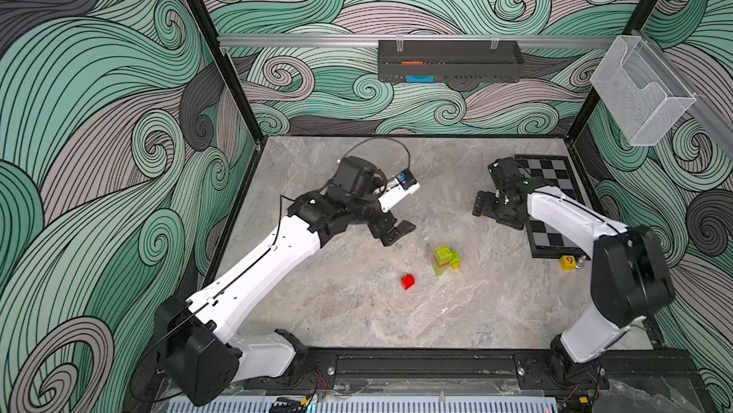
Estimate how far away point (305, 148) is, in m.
1.21
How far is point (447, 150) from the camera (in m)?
1.20
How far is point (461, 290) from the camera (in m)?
0.87
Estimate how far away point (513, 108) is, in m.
1.19
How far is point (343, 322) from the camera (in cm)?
82.2
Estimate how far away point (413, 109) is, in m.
1.19
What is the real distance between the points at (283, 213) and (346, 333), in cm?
41.7
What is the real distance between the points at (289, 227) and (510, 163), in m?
0.50
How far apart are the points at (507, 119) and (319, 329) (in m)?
0.93
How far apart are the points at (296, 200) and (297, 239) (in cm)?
8.5
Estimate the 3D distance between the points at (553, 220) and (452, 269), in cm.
38.5
